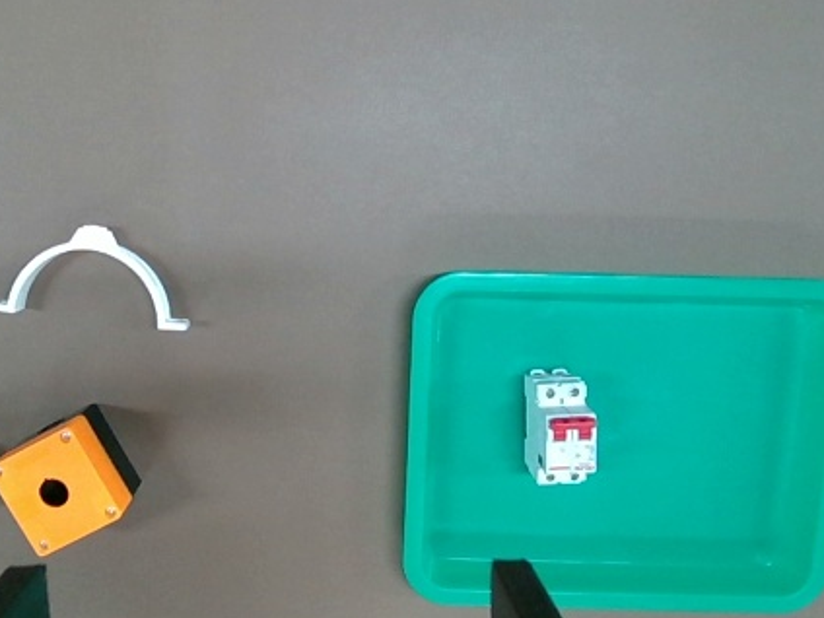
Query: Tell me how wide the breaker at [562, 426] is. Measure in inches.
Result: My estimate is 2 in.
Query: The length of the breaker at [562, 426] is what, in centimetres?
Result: close to 8 cm
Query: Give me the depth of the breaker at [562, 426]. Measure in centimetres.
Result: It's roughly 52 cm from the lens.
